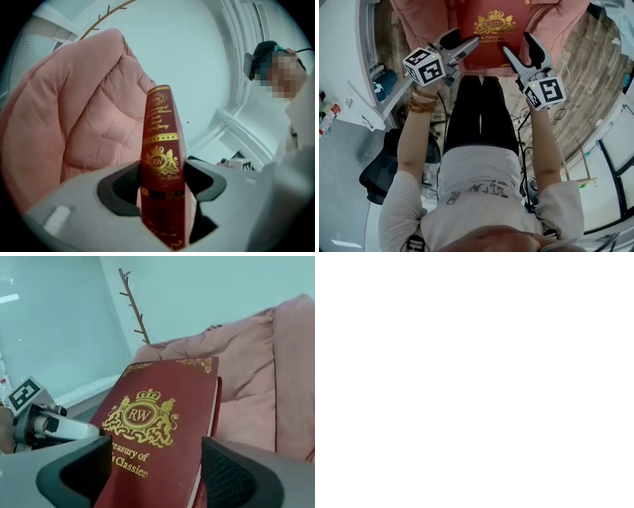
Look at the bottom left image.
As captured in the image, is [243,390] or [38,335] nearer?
[243,390]

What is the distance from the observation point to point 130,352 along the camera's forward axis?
1.376 metres

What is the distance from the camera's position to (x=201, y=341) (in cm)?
39.0

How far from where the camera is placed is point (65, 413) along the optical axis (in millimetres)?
233

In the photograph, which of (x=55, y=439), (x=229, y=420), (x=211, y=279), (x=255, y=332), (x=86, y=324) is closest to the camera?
(x=55, y=439)

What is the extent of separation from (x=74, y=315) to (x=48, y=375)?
0.550m

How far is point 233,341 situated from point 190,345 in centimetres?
13.5

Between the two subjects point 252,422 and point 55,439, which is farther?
point 252,422

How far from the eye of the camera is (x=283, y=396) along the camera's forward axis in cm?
22.8

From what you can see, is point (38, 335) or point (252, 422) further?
point (38, 335)

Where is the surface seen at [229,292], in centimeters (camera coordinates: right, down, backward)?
(48.4, -59.3, -73.7)

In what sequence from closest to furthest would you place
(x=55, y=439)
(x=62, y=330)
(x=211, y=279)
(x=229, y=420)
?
(x=55, y=439)
(x=229, y=420)
(x=211, y=279)
(x=62, y=330)

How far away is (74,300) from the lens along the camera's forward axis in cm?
99.2

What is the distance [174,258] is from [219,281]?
0.452 m

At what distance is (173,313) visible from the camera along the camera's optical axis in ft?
3.646

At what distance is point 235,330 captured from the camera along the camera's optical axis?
1.053 ft

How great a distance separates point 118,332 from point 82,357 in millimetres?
438

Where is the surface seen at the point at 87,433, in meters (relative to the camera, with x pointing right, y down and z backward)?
(-0.084, 0.062, -0.150)

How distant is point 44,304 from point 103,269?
739 mm

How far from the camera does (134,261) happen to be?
112.8cm

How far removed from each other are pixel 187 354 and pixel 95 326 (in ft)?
3.491

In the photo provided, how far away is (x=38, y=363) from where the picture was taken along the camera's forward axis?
837mm

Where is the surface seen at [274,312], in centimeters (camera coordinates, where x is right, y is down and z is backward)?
(30.6, -17.8, -26.2)
